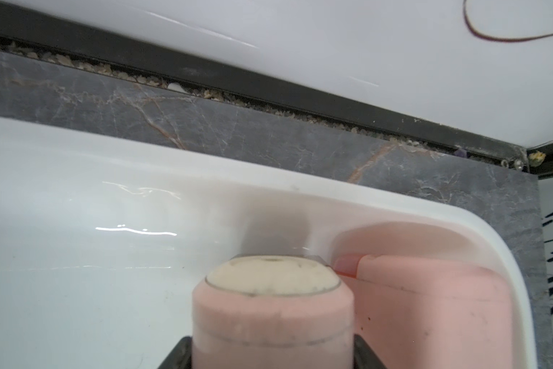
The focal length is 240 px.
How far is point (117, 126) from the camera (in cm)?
14.5
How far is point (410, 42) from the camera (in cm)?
16.7
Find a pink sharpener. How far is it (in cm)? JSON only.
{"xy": [272, 313], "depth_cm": 6.5}
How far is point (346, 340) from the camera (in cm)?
7.3
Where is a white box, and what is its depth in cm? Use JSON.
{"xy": [343, 197], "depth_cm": 10.2}
